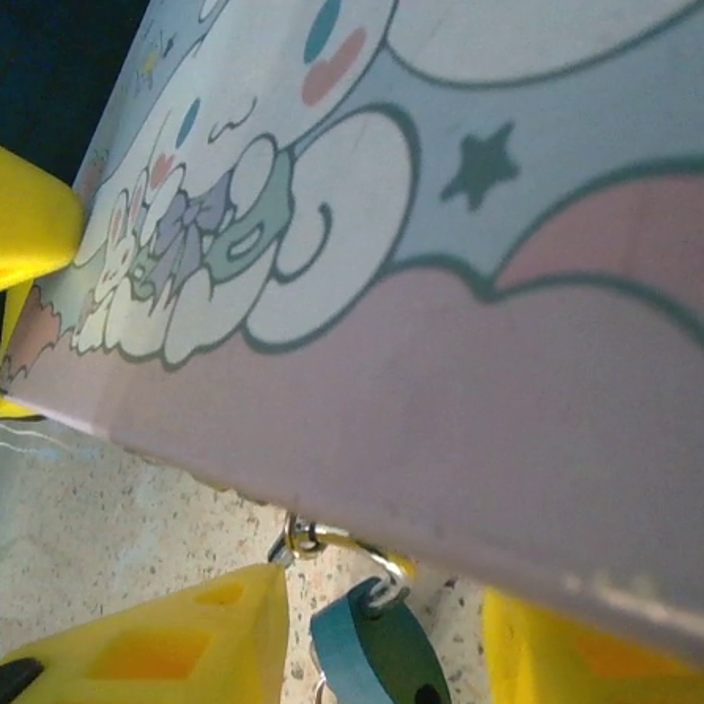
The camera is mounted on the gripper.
The TCP must translate sideways to align with the pale lavender cartoon tin near 531,296, by 0.6 centimeters to the right.
